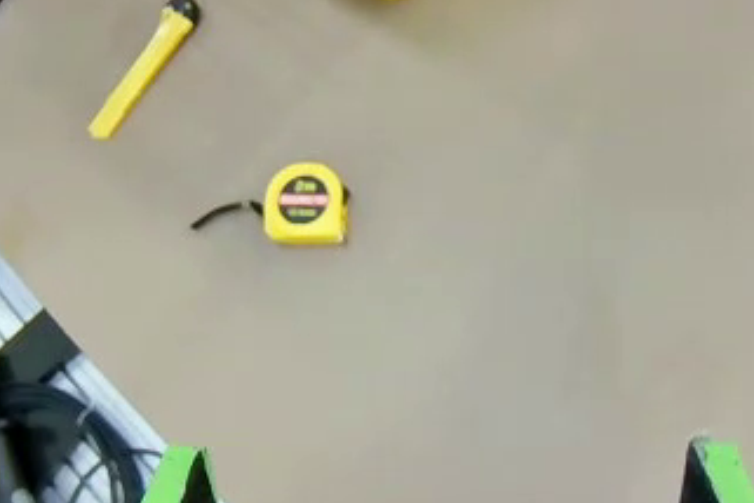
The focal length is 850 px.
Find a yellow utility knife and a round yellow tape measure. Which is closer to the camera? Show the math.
Yellow utility knife: at (177, 19), depth: about 69.6 cm
Round yellow tape measure: at (304, 208), depth: about 60.9 cm
Compare the depths: 60.9 < 69.6
Answer: round yellow tape measure
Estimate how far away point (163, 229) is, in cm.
64.7
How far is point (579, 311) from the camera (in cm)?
57.6
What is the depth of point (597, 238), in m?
0.591
